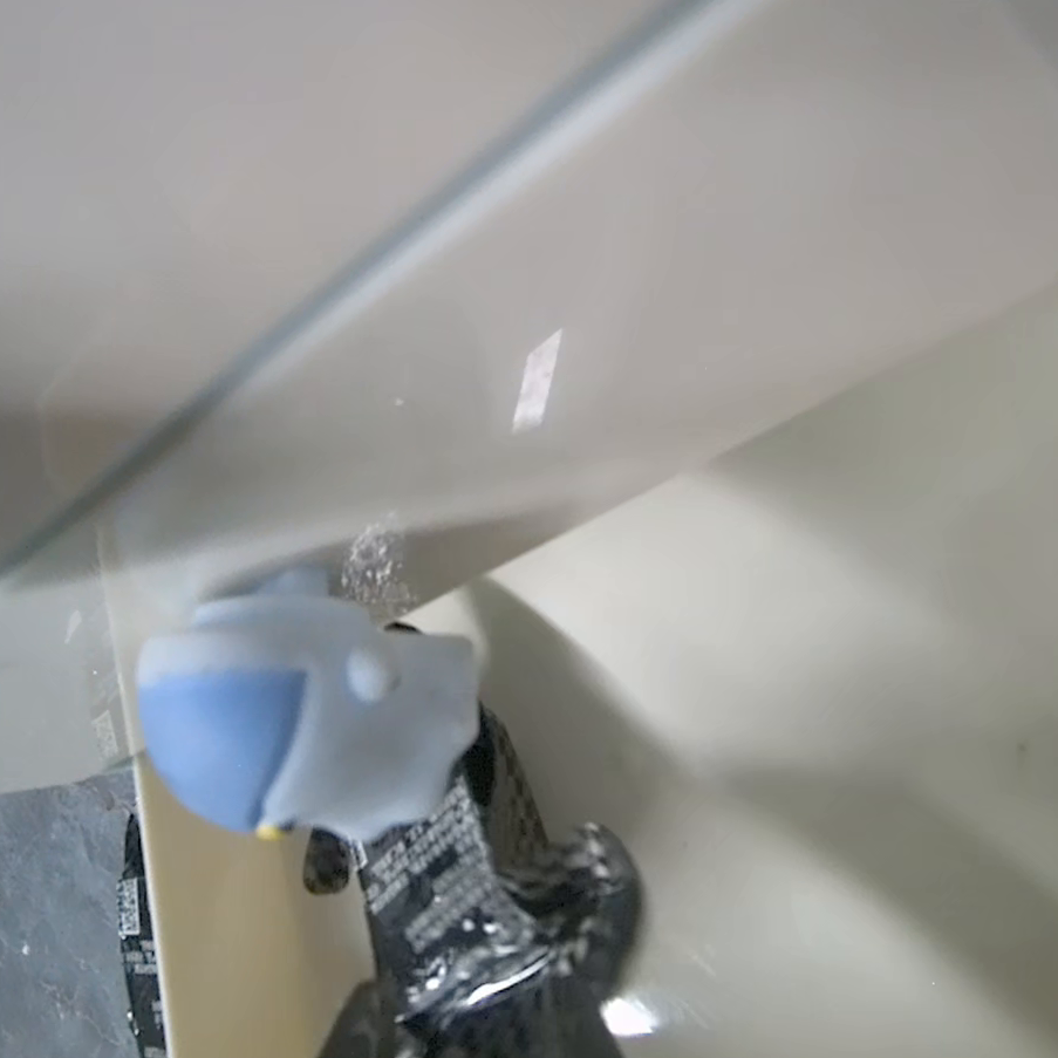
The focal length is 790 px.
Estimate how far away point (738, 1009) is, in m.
0.131
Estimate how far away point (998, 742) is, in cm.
11.4
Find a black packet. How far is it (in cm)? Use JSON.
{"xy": [448, 894], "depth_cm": 13.9}
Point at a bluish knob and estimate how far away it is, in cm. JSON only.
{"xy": [280, 721], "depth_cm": 6.7}
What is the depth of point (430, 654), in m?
0.078
